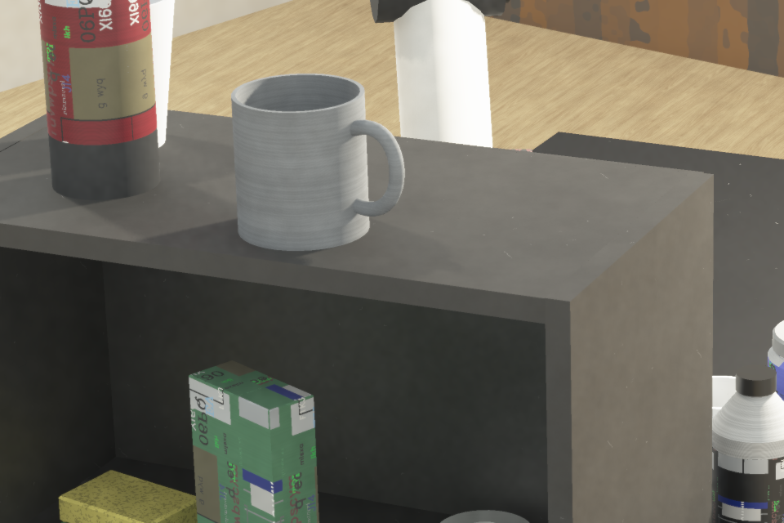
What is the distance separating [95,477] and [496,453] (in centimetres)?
31.0

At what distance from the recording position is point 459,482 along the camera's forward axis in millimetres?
2235

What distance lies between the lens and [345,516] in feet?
7.386

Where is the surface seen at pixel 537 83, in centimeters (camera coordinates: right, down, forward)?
(30.8, -37.5, 627.6)

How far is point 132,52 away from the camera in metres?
2.026

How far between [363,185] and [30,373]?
0.401 meters

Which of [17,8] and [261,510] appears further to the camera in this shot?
[17,8]

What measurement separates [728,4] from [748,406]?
4.207 metres

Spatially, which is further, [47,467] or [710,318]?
[47,467]

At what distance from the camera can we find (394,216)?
1.999 m

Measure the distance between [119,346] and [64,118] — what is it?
337 mm

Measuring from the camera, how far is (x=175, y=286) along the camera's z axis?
229.0 cm

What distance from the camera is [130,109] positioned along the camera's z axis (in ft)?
6.680

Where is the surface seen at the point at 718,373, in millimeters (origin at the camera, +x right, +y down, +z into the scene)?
(278, 96, 2534)

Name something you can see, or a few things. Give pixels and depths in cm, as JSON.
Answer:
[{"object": "bottle", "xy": [749, 451], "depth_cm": 216.7}]

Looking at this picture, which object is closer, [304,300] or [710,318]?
[710,318]

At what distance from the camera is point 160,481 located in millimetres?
2321

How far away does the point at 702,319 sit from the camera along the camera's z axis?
6.813 feet
